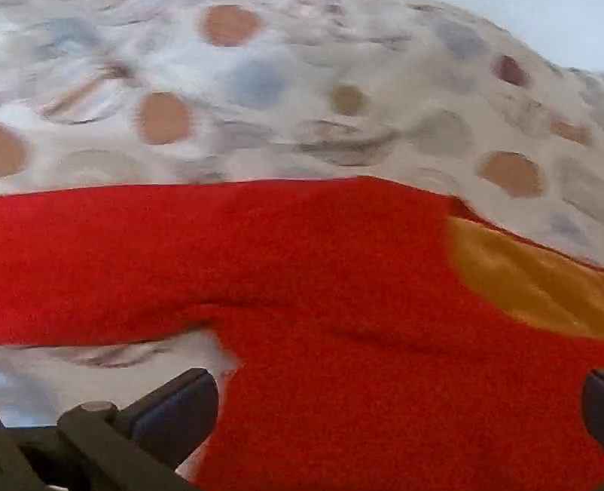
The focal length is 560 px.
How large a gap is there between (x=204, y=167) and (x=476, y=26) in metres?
0.378

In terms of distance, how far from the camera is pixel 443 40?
54.9 cm

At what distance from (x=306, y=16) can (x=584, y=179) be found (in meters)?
0.316

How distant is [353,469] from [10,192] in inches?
11.05

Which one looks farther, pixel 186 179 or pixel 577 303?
pixel 186 179

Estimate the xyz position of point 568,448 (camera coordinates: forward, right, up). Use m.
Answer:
(0.245, 0.129, -0.102)

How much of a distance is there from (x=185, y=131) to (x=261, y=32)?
0.130 metres

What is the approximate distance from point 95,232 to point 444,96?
0.350 meters

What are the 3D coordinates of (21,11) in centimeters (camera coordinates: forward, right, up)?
(44.9, -27.2, 21.2)

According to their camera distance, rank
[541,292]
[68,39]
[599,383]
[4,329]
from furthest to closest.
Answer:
[68,39]
[541,292]
[4,329]
[599,383]

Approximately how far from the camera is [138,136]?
417 mm

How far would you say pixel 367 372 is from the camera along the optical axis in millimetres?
272

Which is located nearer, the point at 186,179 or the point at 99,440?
the point at 99,440

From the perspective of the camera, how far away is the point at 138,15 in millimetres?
516

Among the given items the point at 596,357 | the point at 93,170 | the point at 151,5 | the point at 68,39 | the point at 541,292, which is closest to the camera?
the point at 596,357

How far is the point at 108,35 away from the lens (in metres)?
0.499

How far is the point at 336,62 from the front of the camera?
1.662 feet

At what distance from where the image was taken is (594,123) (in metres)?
0.553

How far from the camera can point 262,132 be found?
46.1 cm

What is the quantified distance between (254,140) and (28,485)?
39.9 centimetres

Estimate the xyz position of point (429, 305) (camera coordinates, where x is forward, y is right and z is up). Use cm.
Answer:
(31.6, 7.3, -3.5)

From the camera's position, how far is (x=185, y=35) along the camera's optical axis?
49.1 cm

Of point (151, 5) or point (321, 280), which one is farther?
point (151, 5)
